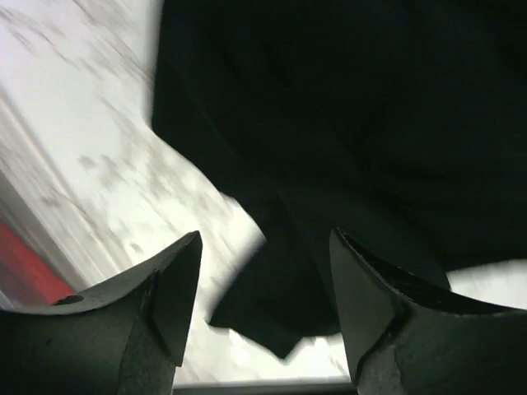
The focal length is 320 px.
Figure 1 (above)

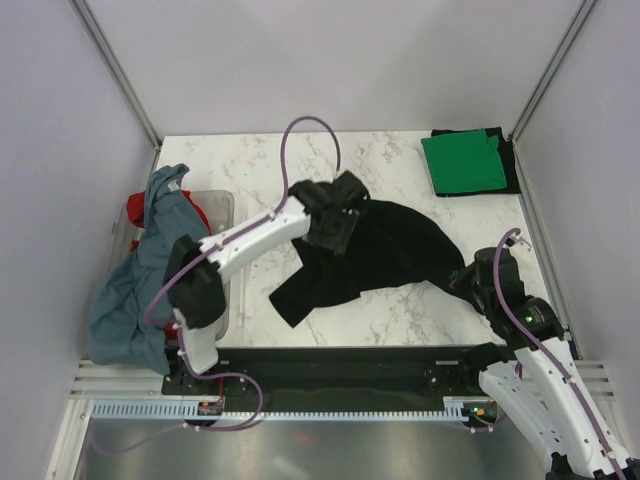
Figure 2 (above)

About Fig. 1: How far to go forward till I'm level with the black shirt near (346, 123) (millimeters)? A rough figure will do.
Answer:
104
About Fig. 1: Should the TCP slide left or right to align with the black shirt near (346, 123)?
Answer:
right
